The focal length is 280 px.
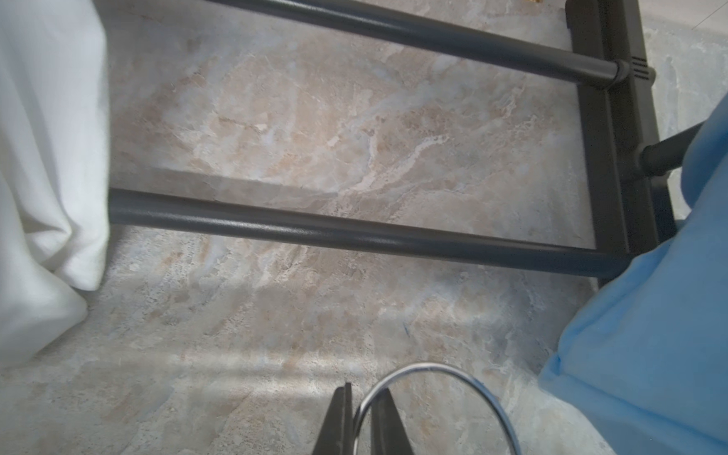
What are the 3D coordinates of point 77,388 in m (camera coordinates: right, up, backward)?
(-0.166, -0.087, -0.156)

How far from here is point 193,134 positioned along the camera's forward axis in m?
0.204

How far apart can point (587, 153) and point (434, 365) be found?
221 mm

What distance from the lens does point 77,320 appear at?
0.161 metres

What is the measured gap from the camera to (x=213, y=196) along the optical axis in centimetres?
19.6

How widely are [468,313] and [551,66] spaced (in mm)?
197

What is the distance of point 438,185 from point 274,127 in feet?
0.440

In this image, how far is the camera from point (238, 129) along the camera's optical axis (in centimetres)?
21.1

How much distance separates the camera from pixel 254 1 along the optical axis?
18.8 centimetres

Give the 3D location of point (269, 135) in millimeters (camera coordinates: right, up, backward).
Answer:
(-72, 64, -213)

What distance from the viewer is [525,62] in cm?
22.9

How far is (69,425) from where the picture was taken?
0.496 ft

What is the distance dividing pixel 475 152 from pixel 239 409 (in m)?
0.247

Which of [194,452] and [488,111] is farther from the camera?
[488,111]

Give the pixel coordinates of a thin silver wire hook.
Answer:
(428, 366)

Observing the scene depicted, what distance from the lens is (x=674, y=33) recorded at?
1.054 ft

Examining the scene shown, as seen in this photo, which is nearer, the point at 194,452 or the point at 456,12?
the point at 194,452

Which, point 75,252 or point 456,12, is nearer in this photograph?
point 75,252
